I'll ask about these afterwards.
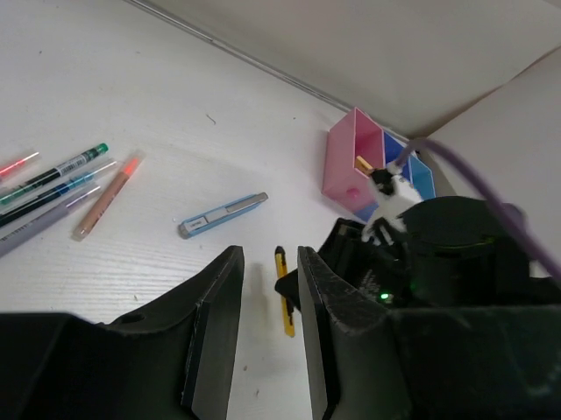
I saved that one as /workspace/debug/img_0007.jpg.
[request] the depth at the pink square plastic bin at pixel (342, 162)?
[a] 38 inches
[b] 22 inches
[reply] [b]
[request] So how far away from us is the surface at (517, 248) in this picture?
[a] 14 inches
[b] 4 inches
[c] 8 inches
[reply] [c]
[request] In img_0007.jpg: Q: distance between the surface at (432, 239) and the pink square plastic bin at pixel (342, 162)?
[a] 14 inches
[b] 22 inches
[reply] [a]
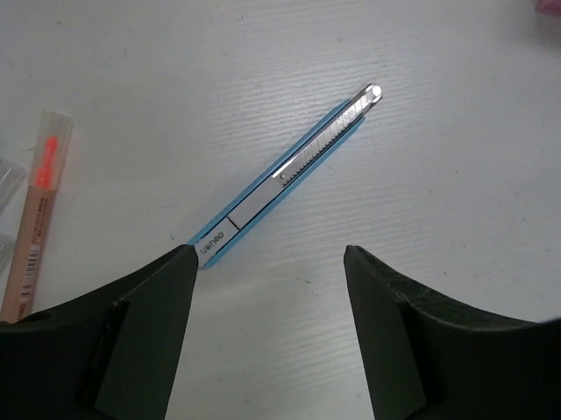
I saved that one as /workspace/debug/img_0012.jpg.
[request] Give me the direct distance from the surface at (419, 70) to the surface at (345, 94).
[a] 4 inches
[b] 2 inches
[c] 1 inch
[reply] [b]
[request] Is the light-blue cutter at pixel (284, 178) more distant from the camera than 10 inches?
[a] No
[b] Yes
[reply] [a]
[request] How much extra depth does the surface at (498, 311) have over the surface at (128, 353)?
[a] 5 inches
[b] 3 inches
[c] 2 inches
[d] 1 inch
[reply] [a]
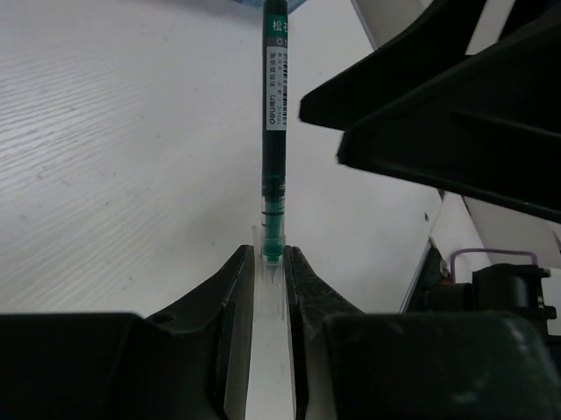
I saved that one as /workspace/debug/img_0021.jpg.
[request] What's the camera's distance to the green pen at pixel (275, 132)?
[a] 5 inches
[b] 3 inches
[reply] [a]
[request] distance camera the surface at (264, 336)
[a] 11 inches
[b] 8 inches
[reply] [a]
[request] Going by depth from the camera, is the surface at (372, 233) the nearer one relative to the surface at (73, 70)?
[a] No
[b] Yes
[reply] [a]
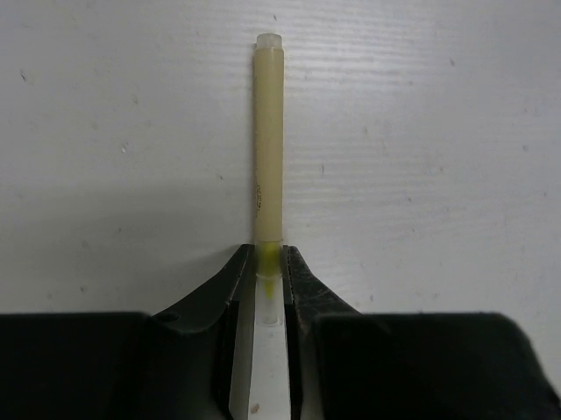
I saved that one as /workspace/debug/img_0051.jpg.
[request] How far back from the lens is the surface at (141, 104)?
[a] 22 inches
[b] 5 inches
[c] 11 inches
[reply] [b]
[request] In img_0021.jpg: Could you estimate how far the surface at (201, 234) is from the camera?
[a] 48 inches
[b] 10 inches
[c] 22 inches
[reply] [b]
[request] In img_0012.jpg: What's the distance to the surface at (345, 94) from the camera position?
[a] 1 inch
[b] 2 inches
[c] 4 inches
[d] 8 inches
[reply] [d]
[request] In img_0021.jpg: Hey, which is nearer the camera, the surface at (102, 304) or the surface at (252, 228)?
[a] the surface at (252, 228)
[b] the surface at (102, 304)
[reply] [b]
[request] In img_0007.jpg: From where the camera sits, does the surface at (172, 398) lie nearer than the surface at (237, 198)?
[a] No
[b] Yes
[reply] [b]
